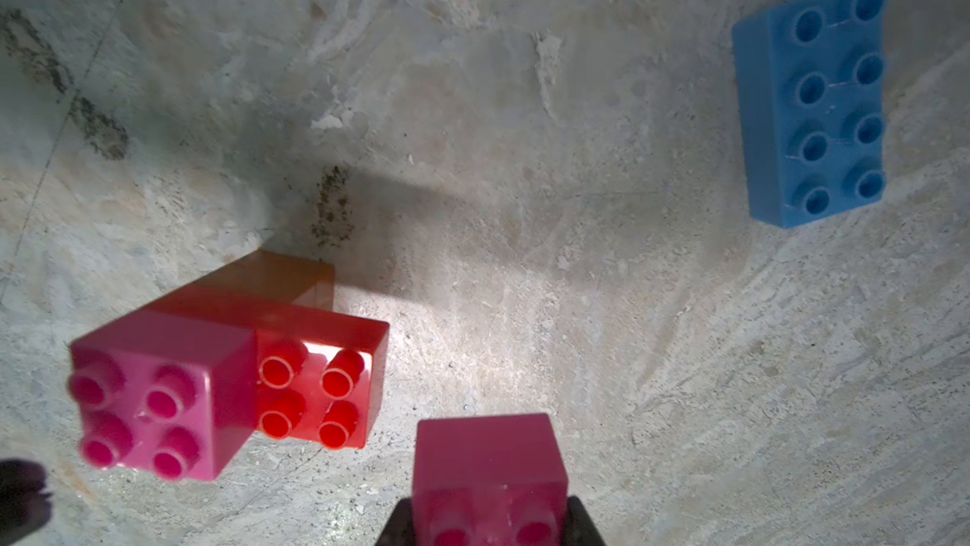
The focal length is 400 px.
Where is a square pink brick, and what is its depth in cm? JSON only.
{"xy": [490, 478], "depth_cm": 8.3}
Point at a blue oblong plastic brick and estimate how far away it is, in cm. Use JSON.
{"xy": [809, 46], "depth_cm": 11.5}
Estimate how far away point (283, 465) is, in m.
0.19
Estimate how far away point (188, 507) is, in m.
0.20
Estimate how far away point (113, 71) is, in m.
0.14
